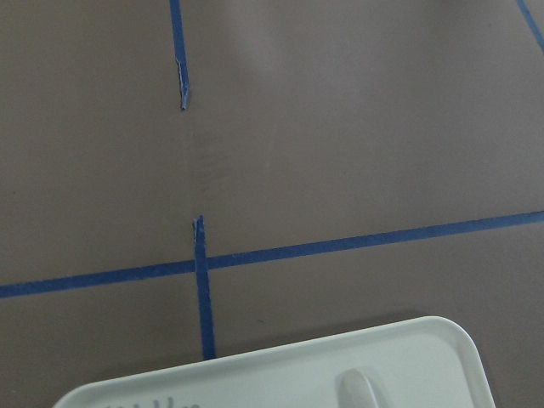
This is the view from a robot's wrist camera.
Query: Tell me the distance between the camera and the spot at pixel [390, 117]. No need to be exact. Tell me briefly.
Result: 0.38 metres, roughly.
Query: What is the distance between the camera and the spot at pixel [197, 22]? No need to be exact. Tell me briefly.
Result: Looks like 0.40 metres.
Query: How do the spot at pixel [216, 348] and the spot at pixel [275, 106] compare, which is closer to the camera? Tell me briefly.
Result: The spot at pixel [216, 348] is closer to the camera.
